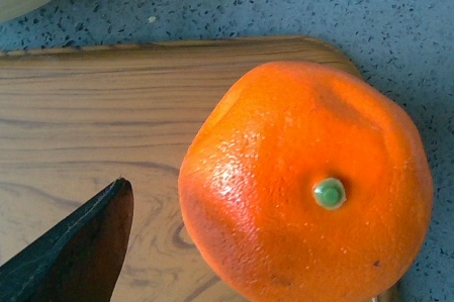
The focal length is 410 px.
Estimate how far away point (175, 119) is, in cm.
15.8
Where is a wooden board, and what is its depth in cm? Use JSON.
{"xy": [36, 128], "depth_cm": 14.9}
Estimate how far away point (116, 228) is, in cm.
9.1
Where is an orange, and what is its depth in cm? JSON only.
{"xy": [306, 188], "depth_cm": 9.9}
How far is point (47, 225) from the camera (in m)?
0.145
